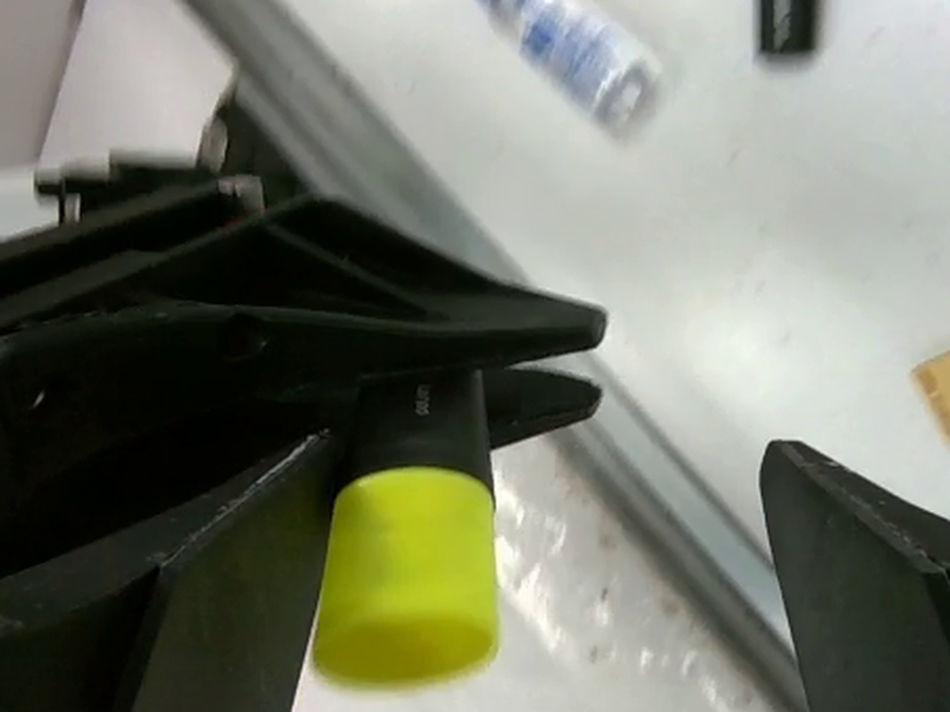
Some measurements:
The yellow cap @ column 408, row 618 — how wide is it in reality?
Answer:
2.6 centimetres
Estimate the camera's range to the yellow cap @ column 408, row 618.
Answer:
11.6 centimetres
